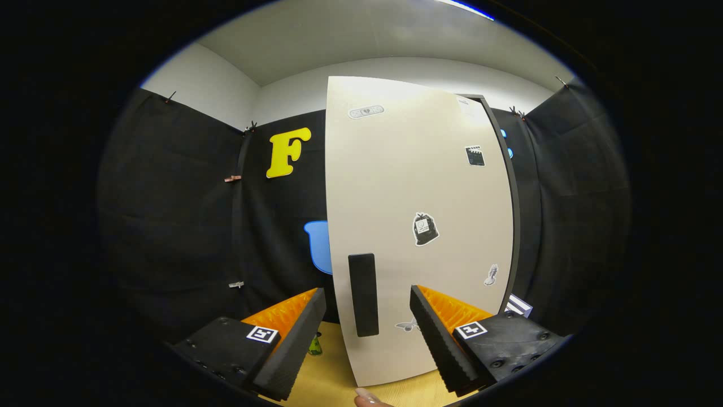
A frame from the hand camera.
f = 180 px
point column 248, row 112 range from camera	125.4 centimetres
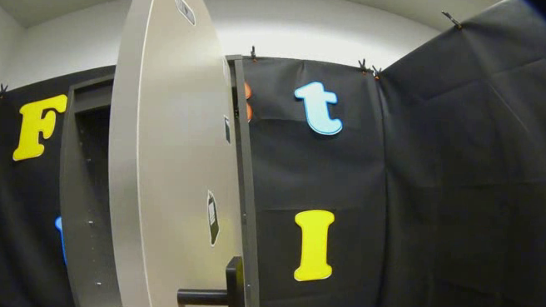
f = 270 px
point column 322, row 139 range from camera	42.4 centimetres
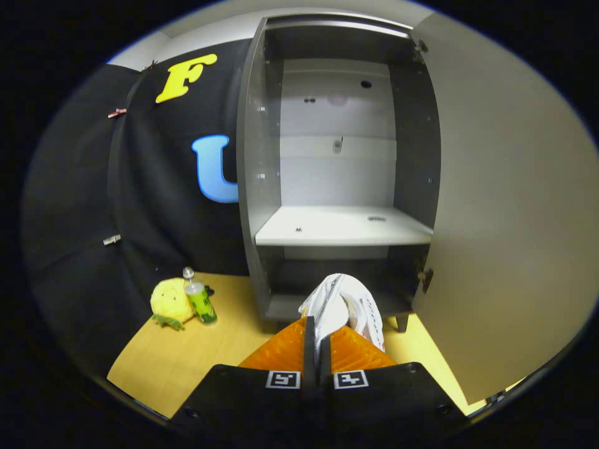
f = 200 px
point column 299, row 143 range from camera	55.2 centimetres
